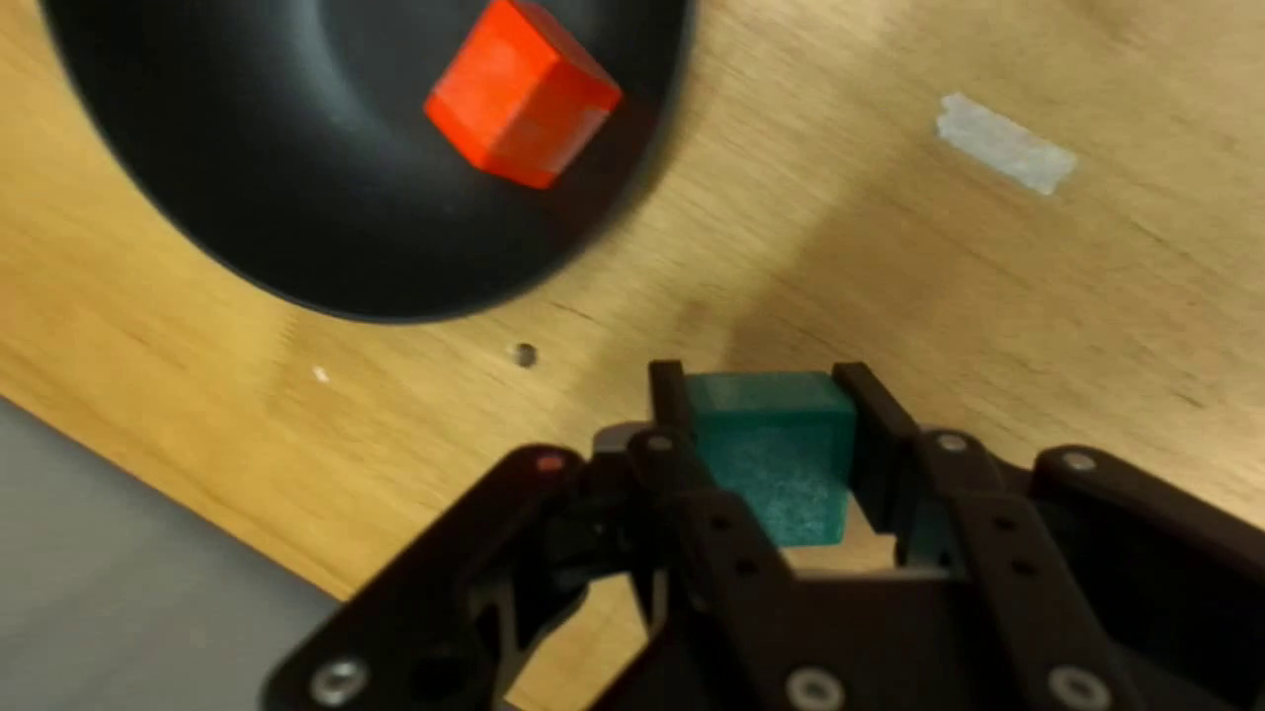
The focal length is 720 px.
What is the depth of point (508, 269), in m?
0.214
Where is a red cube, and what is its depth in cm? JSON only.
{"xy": [524, 93], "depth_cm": 19.7}
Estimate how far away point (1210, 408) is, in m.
0.224
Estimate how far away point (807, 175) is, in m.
0.228
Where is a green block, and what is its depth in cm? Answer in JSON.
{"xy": [777, 473], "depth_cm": 15.2}
